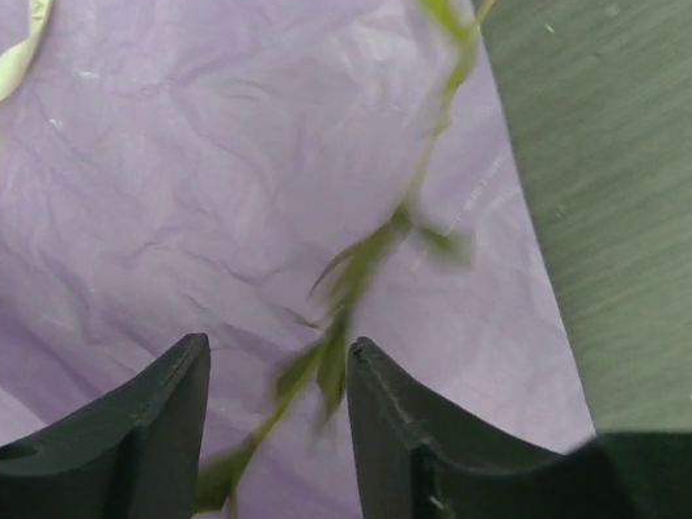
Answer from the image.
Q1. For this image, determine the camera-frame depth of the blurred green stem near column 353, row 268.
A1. 0.267 m.

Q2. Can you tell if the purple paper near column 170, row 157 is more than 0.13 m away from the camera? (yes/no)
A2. Yes.

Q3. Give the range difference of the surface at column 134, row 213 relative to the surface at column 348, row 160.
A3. 0.047 m.

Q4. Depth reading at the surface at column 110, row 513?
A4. 0.066 m.

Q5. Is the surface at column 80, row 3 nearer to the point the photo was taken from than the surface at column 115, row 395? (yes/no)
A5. No.

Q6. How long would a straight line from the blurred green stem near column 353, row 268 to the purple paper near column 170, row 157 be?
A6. 0.120 m.

